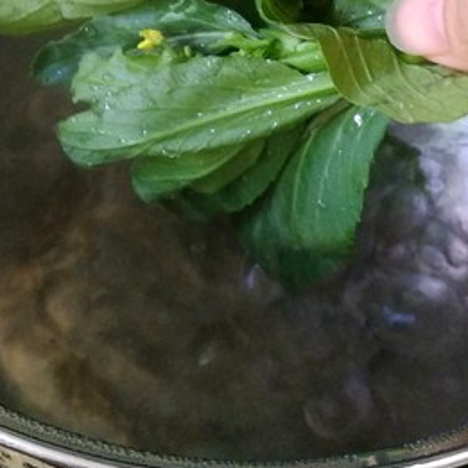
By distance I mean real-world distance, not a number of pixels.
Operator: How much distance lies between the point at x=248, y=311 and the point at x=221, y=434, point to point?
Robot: around 3.5cm
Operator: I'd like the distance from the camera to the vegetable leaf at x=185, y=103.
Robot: around 34.7cm
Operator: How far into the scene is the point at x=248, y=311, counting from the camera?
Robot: around 40.3cm
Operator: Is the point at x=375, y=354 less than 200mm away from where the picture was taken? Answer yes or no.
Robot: no
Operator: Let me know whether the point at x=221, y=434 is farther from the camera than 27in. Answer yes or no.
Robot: no
